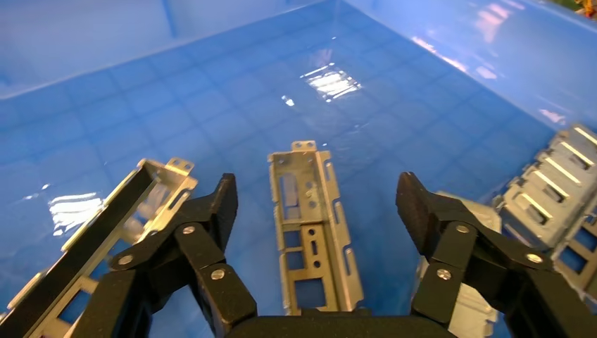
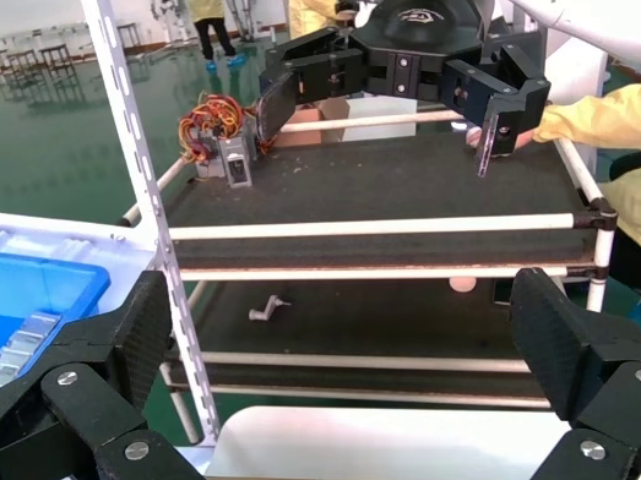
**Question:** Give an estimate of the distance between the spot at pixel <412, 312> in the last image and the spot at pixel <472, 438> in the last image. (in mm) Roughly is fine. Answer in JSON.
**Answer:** {"value_mm": 773}

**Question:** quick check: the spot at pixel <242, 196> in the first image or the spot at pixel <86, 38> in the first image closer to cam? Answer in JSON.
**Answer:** {"value": "spot at pixel <242, 196> in the first image"}

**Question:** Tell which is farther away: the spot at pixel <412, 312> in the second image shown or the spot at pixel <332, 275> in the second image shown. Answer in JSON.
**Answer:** {"value": "spot at pixel <412, 312> in the second image shown"}

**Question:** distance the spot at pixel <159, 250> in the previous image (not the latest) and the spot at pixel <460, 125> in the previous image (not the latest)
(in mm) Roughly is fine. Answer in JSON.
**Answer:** {"value_mm": 223}

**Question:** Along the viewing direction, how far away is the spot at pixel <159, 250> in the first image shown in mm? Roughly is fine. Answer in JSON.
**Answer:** {"value_mm": 103}

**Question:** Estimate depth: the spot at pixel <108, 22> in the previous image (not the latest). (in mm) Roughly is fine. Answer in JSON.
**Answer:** {"value_mm": 221}

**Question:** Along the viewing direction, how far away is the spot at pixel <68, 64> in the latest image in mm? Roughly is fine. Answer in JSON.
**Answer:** {"value_mm": 5439}

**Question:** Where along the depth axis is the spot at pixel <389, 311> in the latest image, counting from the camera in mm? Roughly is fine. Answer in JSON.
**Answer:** {"value_mm": 1514}

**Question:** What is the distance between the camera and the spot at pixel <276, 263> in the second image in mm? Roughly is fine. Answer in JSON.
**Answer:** {"value_mm": 1179}

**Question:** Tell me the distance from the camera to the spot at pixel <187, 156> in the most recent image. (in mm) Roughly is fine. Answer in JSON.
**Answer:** {"value_mm": 1562}

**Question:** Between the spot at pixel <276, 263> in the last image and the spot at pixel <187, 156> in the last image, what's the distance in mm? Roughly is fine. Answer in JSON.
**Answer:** {"value_mm": 567}

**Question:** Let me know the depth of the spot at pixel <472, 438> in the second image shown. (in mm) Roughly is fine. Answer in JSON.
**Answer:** {"value_mm": 726}

